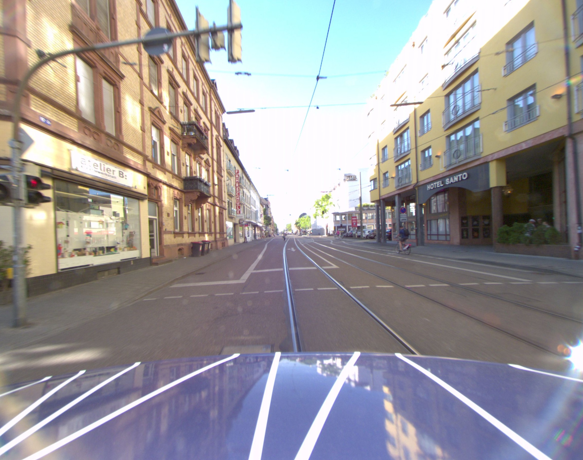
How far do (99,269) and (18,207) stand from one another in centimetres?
461

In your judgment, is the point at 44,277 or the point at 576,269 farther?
the point at 576,269

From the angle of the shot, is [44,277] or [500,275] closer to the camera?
[44,277]

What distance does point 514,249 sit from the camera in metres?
12.2

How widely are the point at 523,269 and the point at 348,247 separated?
14.2 m

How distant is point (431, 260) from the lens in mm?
12656

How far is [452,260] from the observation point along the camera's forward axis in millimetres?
12503

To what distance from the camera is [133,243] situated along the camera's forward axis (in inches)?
400

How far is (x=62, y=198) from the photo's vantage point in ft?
22.3

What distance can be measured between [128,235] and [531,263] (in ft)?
55.2

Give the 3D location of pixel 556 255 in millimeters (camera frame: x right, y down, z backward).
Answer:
(10934, 1065, -10358)

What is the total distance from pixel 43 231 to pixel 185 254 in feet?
31.4

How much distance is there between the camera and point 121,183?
913cm

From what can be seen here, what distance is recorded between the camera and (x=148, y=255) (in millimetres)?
10876

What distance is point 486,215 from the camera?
19.5m

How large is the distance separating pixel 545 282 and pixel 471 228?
46.2ft

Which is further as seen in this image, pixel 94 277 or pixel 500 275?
pixel 500 275

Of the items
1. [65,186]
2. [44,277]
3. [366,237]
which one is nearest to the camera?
[44,277]

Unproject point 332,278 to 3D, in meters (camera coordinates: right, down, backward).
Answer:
(1.39, 1.70, -8.25)

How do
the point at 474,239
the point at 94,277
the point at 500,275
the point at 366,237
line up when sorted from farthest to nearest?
the point at 366,237, the point at 474,239, the point at 500,275, the point at 94,277

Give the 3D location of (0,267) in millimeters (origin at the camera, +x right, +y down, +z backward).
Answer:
(-6985, 894, -5183)

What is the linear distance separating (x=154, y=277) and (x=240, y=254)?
11.2 m

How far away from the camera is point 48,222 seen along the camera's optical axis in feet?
20.1
